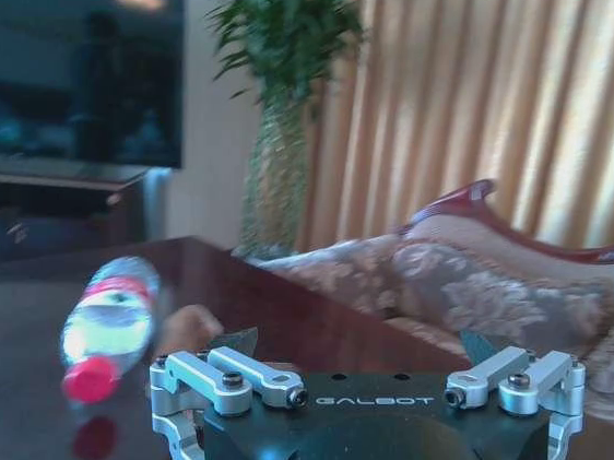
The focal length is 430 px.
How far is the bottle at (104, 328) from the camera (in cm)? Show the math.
Actual span ≈ 7.4 cm
Opposite edges: (73, 309), (145, 353)
Span in pixels = √((145 - 73)² + (353 - 309)²) = 84 px
Depth = focal length × actual span / span in pixels = 430 × 7.4 / 84 = 37.9 cm
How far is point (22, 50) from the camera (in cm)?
192.6
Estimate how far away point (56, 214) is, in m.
2.106
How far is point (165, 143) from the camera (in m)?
2.281
